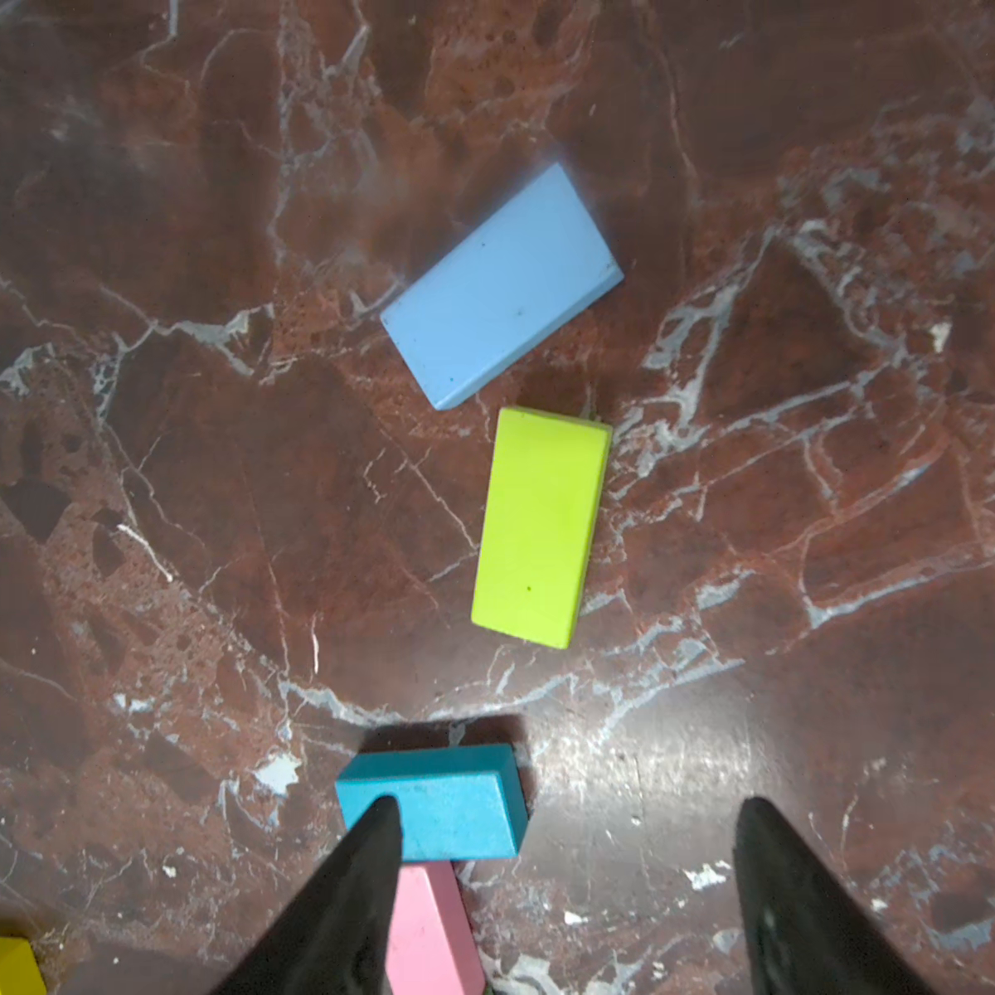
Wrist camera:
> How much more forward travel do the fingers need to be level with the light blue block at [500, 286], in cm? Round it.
9 centimetres
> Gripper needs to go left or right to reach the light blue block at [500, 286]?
left
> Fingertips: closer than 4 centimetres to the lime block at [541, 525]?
no
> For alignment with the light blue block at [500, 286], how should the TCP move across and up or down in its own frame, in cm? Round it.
left: 2 centimetres and up: 7 centimetres
